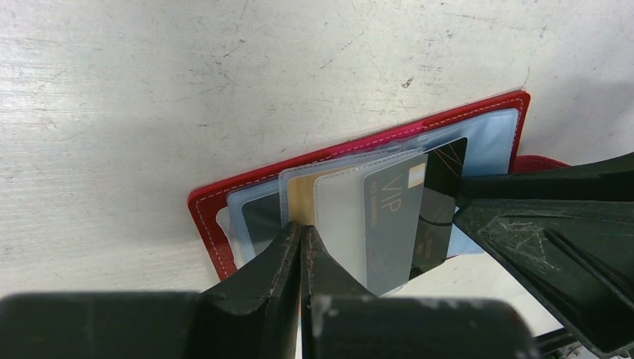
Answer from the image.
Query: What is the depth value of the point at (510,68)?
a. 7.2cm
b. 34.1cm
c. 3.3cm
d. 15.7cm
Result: d.
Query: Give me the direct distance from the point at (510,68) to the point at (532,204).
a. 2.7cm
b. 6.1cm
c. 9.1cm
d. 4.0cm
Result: b.
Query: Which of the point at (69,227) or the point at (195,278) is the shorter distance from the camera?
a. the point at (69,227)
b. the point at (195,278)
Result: a.
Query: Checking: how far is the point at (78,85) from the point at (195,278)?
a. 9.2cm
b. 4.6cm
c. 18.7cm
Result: a.
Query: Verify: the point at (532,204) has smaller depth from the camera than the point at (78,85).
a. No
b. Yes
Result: a.
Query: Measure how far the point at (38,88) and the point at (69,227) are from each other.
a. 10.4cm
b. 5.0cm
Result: b.
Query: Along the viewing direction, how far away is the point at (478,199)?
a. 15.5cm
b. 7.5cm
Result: a.
